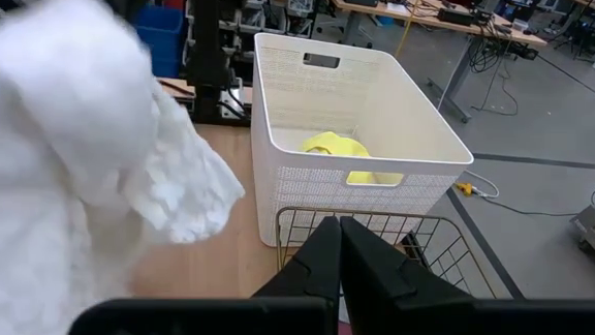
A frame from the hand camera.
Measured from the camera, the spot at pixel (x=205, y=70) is 0.69 m away.
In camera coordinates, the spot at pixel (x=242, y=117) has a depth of 0.79 m.
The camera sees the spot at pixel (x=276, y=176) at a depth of 0.43 m.
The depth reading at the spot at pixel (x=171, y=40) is 2.19 m.
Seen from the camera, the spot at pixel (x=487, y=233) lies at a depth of 1.97 m.
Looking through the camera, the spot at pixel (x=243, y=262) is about 0.52 m away.
